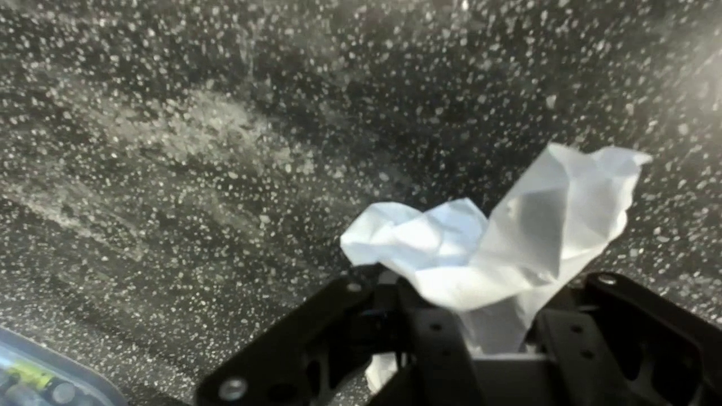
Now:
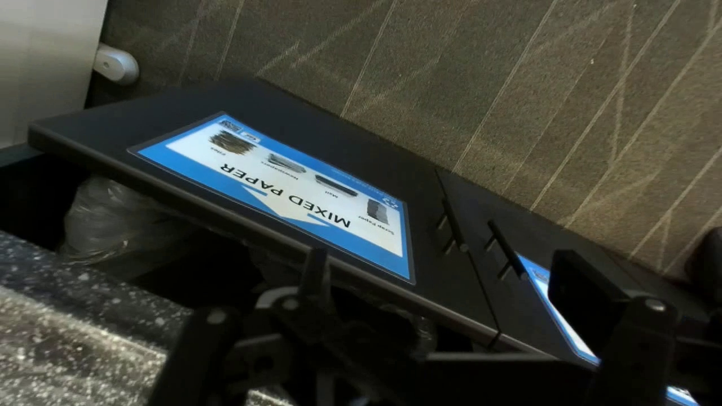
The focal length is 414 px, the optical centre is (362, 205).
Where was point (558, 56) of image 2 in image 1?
out of view
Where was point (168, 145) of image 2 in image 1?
out of view
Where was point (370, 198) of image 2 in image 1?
out of view
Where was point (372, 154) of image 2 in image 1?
out of view
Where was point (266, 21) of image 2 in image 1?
out of view
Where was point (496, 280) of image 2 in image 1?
out of view
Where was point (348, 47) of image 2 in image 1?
out of view
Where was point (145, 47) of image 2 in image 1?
out of view
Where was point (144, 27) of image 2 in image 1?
out of view
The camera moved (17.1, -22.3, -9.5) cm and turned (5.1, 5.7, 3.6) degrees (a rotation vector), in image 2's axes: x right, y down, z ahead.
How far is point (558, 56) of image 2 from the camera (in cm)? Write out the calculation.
Same point in image 1: out of view, so can't triangulate
Estimated depth ≈ 90.2 cm
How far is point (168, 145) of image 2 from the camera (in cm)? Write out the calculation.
Same point in image 1: out of view, so can't triangulate
Estimated depth ≈ 41.2 cm
